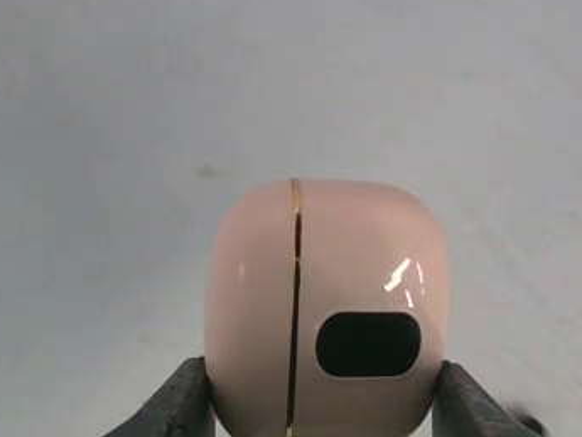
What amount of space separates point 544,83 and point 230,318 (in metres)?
0.182

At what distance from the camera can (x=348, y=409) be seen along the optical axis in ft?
0.415

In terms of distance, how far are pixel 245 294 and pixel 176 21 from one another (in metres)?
0.172

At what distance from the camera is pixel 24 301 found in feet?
0.875

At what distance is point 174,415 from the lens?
0.366ft

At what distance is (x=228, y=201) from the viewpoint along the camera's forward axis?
265mm

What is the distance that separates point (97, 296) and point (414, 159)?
124mm

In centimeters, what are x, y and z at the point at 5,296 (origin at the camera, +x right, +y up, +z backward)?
(-10.2, -2.8, -26.7)

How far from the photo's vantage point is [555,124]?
26.0cm

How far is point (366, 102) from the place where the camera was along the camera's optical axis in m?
0.265

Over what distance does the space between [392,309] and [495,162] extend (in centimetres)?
15.2

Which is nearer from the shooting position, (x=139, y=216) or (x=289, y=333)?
(x=289, y=333)

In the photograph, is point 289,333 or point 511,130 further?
point 511,130

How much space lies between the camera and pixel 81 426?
262 mm

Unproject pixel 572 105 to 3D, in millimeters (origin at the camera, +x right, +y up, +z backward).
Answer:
(102, 41, -260)

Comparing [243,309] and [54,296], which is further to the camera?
[54,296]

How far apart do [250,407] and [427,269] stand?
0.130 ft

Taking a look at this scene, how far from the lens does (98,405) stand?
26.2 cm

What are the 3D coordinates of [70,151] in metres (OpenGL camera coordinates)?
(-0.079, 0.023, -0.270)

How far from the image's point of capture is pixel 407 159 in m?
0.262

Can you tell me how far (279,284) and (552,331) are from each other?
16.6 centimetres
